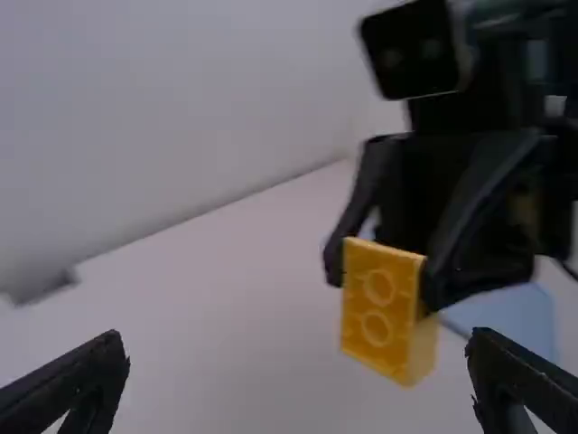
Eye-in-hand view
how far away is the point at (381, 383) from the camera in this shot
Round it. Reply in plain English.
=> The point at (381, 383) is at a depth of 41 cm.
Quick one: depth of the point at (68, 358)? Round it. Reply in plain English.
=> The camera depth at the point at (68, 358) is 7 cm.
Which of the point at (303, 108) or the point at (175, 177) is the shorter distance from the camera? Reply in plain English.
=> Of the point at (303, 108) and the point at (175, 177), the camera is closer to the point at (175, 177).
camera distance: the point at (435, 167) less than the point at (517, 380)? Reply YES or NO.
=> NO.
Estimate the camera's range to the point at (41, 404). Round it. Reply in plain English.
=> The point at (41, 404) lies at roughly 6 cm from the camera.
